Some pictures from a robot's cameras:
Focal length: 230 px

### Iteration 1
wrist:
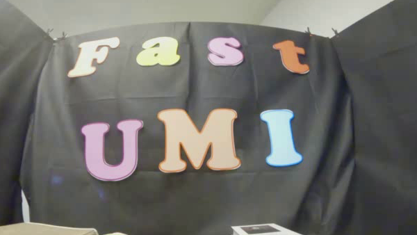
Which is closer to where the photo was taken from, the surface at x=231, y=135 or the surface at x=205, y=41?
The surface at x=231, y=135, it seems.

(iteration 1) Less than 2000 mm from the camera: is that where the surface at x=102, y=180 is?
yes

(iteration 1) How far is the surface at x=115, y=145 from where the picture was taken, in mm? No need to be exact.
Approximately 999 mm.


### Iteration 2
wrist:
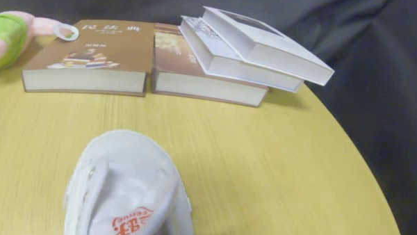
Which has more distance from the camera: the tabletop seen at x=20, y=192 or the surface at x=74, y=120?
The surface at x=74, y=120 is farther.

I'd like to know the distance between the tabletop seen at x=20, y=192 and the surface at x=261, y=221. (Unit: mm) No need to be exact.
Approximately 228 mm.

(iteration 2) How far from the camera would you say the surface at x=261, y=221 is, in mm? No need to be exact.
That's 194 mm.

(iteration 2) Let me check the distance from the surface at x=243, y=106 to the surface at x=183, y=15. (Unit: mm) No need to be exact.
Roughly 469 mm in a straight line.

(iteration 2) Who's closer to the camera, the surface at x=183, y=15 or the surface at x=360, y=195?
I'd say the surface at x=360, y=195.

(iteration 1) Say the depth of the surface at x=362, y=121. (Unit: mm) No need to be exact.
Estimated at 1028 mm.

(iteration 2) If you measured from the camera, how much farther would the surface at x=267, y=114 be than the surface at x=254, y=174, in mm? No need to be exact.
112 mm, approximately.

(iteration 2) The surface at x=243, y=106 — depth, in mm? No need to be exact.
Approximately 351 mm.

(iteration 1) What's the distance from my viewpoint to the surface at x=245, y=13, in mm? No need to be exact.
Maybe 2060 mm.

